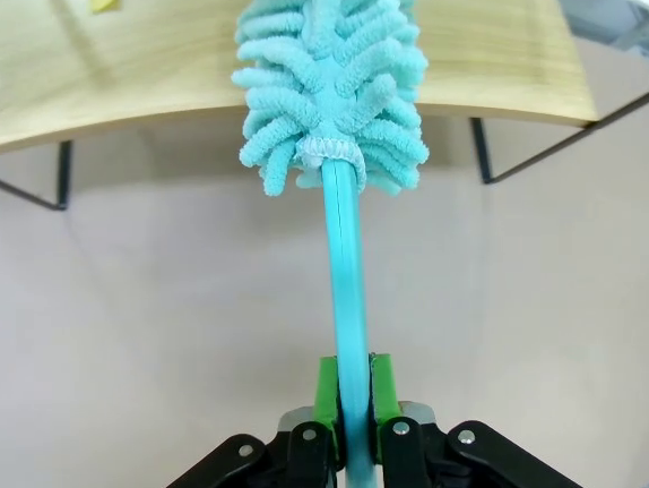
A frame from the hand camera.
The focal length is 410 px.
d(the point at (x=77, y=258), the teal duster at (x=329, y=85)):
29.7 cm.
nearer item, the point at (x=457, y=106) vs the teal duster at (x=329, y=85):
The teal duster at (x=329, y=85).
the point at (x=625, y=364) distance from viewpoint:
36.9 cm.
the point at (x=456, y=265) depth estimate:
35.6 cm.
est. distance the point at (x=251, y=280) to the point at (x=456, y=265):
18.0 cm.
the point at (x=26, y=368) camera distance:
29.9 cm.
